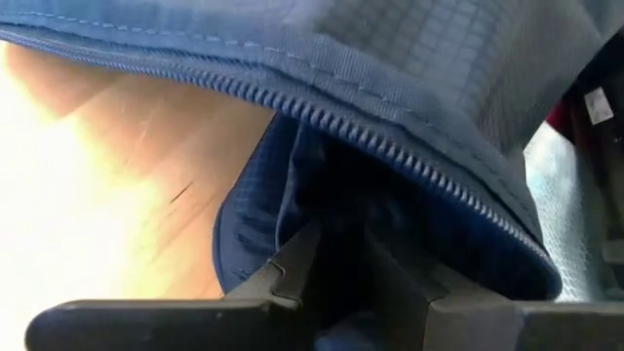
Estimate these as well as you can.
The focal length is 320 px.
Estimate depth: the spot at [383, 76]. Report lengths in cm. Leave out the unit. 7.3
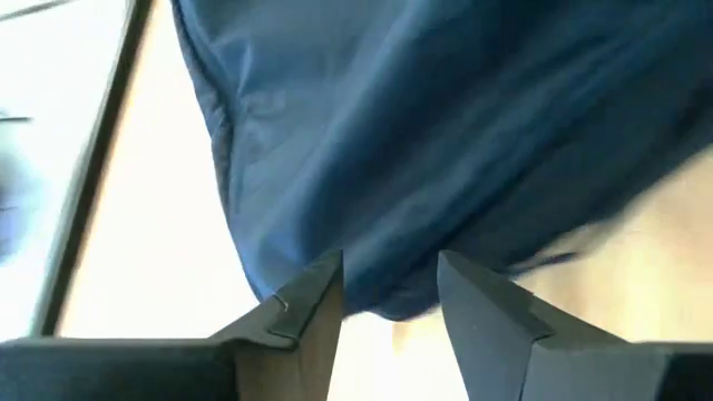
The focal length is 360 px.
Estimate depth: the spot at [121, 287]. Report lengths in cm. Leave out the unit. 34.8
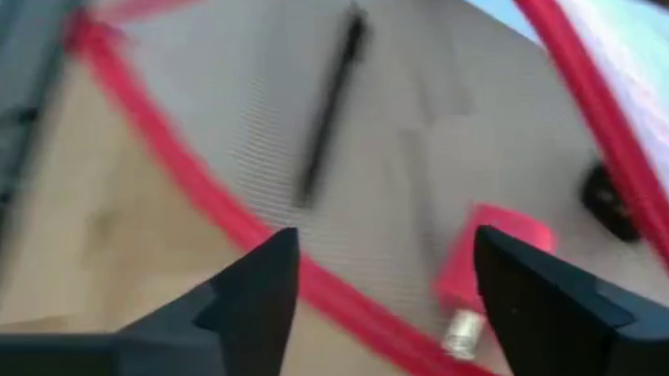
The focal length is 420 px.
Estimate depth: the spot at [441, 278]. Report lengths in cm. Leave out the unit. 17.7
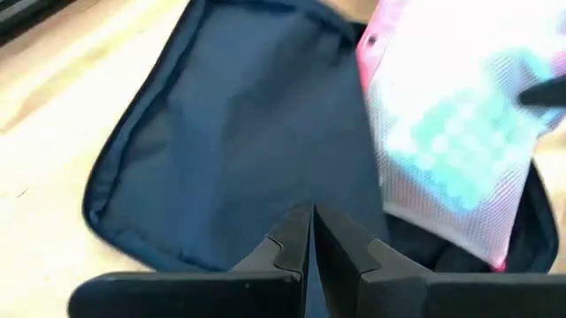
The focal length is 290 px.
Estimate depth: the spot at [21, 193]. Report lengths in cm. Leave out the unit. 21.8
